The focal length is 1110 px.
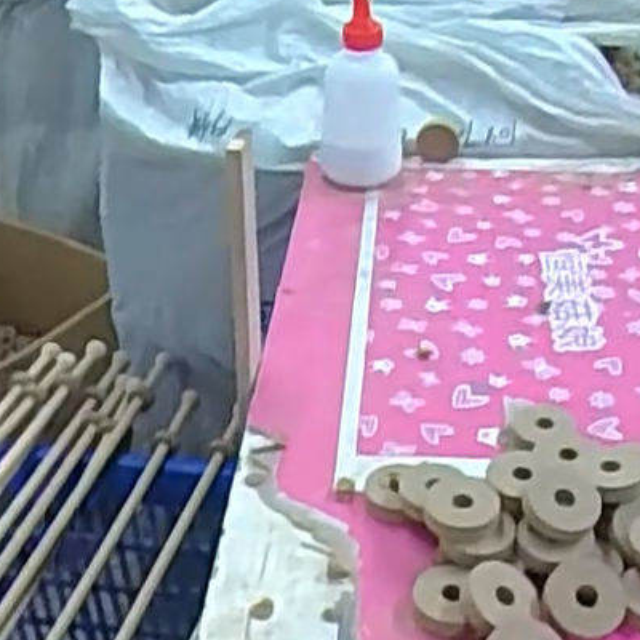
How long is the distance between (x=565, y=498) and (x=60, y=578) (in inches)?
28.01

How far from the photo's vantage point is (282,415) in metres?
0.610

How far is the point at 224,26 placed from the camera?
3.222 ft

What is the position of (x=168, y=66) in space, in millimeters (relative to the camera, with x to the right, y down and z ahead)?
(-128, -216, 964)

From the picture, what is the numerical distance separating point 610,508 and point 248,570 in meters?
0.169

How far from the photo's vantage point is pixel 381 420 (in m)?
0.604

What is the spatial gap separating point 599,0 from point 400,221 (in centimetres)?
36.3

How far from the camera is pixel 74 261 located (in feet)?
5.017

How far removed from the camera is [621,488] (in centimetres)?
50.7

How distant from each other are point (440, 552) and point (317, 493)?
85mm

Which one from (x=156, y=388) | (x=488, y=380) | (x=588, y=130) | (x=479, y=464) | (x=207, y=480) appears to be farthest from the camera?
(x=156, y=388)

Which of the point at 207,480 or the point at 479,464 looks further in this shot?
the point at 207,480

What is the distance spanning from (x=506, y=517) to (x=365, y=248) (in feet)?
0.953

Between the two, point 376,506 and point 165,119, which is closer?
point 376,506

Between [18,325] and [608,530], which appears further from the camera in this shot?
[18,325]

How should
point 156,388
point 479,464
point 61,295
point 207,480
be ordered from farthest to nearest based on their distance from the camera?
point 61,295 → point 156,388 → point 207,480 → point 479,464

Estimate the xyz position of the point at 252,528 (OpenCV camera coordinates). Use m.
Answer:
(-0.033, 0.101, 0.536)

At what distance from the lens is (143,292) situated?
1.114m

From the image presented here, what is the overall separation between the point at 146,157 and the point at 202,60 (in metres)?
0.095

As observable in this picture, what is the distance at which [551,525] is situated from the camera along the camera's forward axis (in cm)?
49.5

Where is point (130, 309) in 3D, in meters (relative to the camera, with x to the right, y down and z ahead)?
(-0.192, -0.010, 1.149)

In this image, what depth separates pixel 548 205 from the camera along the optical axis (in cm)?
81.0

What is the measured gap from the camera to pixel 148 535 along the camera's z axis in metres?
1.016
